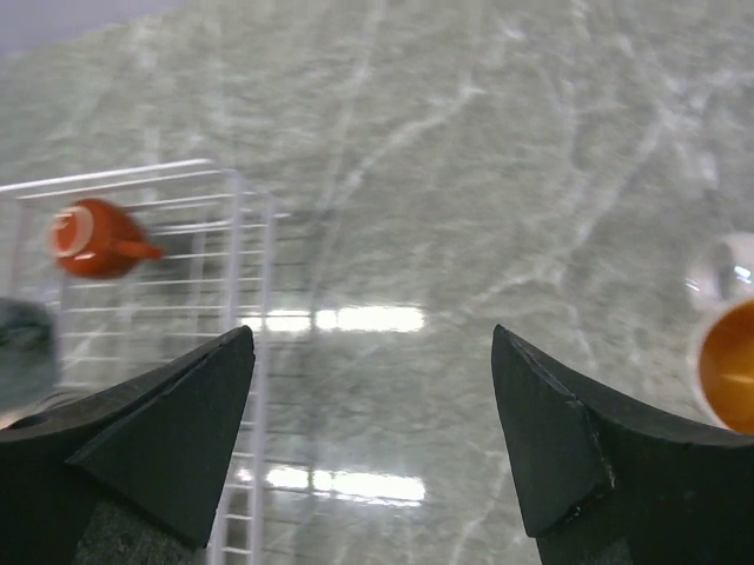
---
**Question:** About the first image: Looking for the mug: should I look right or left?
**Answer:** left

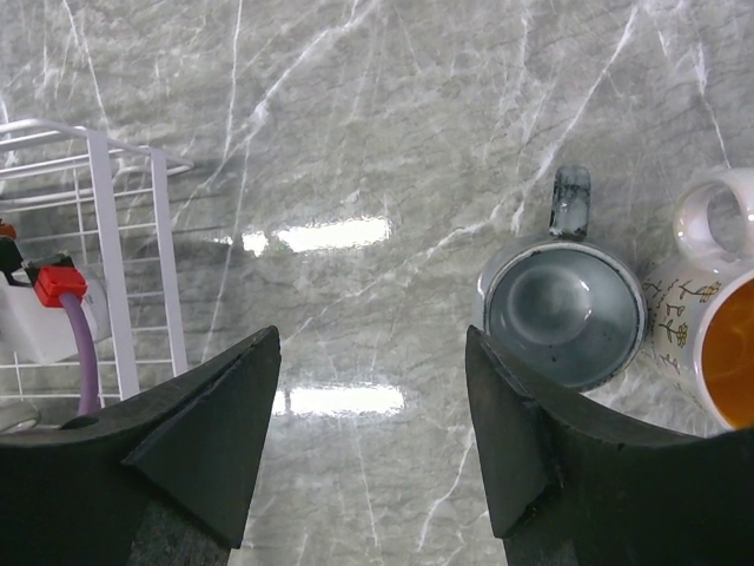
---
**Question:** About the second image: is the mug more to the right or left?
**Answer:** right

